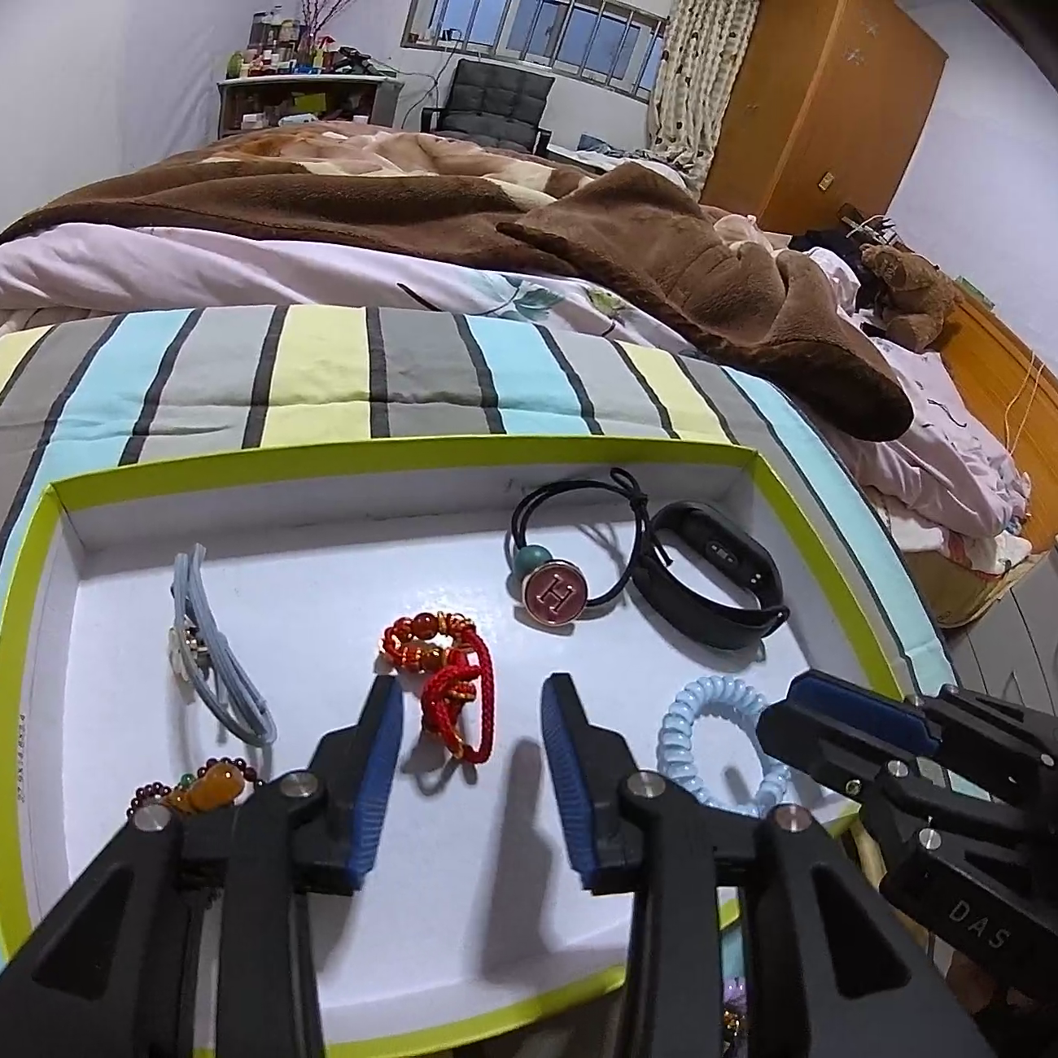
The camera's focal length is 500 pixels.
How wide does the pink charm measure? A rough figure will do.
Roughly 2 cm.
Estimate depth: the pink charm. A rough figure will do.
Roughly 15 cm.
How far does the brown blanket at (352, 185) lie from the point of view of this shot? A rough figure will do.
Close to 46 cm.
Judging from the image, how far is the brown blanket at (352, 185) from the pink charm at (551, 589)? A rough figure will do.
~57 cm
